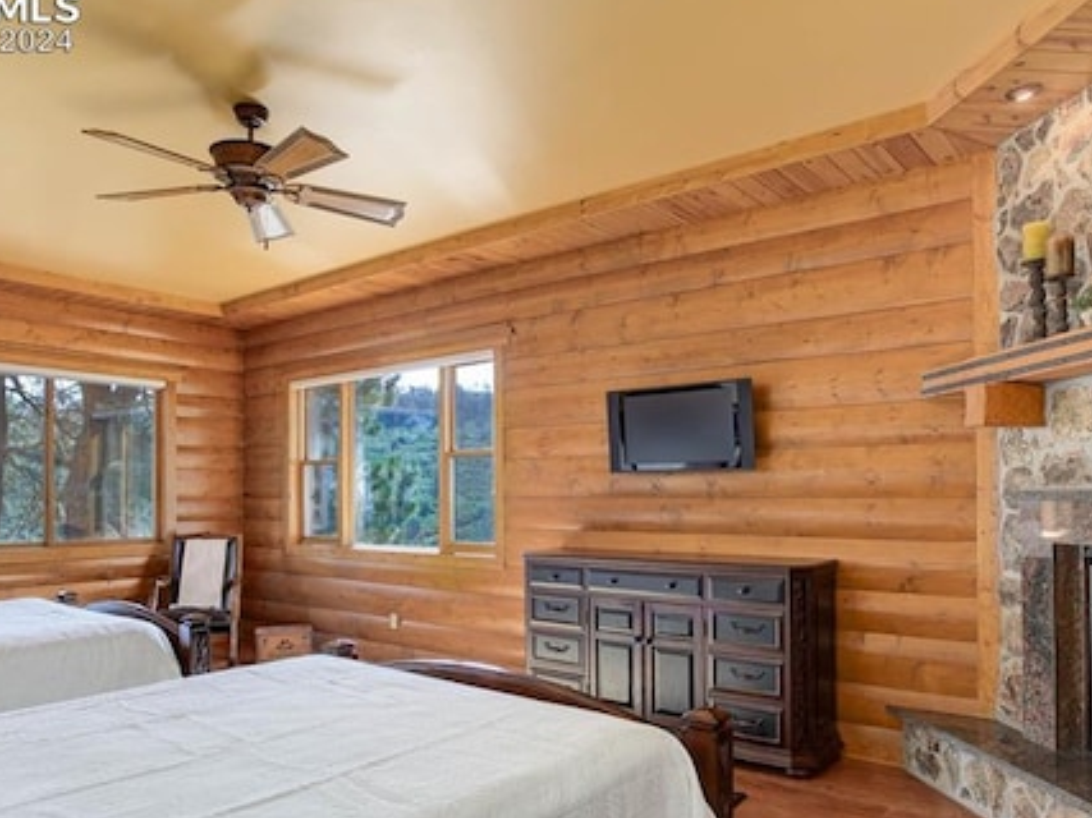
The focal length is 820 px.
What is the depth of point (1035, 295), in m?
3.094
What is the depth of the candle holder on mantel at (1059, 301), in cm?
307.7
